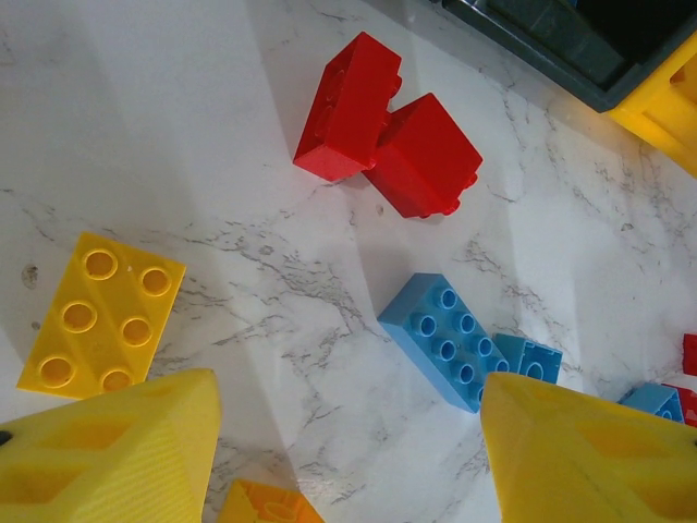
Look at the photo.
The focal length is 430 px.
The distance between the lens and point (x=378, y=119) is 16.0 centimeters.
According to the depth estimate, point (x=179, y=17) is 15.6 centimeters from the camera.
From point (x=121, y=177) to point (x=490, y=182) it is 17.8 centimeters.
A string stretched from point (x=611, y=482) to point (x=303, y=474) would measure 14.9 centimeters.
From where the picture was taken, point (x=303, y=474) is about 17.9 centimeters away.
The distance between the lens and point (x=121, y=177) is 14.8 centimeters.
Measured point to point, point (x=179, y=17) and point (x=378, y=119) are 8.3 centimeters apart.
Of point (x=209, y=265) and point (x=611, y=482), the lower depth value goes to point (x=611, y=482).
